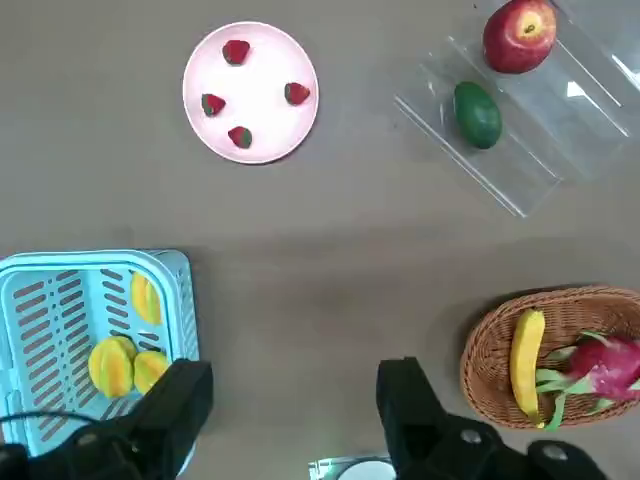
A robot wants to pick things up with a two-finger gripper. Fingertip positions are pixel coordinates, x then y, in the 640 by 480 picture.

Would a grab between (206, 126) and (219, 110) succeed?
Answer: No

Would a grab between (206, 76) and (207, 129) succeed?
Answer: No

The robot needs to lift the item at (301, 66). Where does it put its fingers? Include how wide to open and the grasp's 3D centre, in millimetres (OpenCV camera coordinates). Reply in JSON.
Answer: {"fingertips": [[209, 29], [247, 74]], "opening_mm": 81, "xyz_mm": [-139, -282, 565]}

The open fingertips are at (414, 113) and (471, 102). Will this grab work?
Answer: No

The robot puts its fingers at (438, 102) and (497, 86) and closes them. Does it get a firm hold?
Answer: Yes

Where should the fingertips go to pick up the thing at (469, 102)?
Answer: [[446, 123], [502, 109]]

